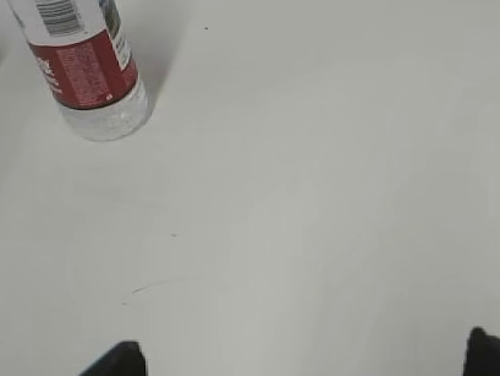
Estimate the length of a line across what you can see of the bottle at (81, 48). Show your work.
True size ≈ 5.7 cm
Endpoints: (41, 68), (122, 30)
Size in the image = √((122 − 41)² + (68 − 30)²) = 89 px
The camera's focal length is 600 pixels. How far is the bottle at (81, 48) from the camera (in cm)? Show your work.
Depth = focal length × true size ÷ size in the image = 600 × 5.7 ÷ 89 = 38.4 cm
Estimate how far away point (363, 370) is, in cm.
34.0
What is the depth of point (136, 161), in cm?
43.7
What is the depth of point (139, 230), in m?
0.400
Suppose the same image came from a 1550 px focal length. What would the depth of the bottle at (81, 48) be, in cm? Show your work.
Depth = focal length × true size ÷ size in the image = 1550 × 5.7 ÷ 89 = 99.3 cm
